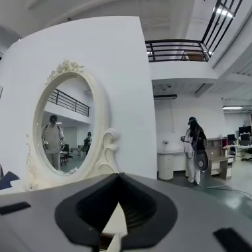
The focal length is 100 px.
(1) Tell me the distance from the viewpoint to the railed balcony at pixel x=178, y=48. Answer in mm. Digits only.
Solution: 2183
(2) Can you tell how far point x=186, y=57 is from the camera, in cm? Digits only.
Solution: 214.5
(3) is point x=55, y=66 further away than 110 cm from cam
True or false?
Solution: false
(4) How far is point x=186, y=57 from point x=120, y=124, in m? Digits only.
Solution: 2.971
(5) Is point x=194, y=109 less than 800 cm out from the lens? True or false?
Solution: true
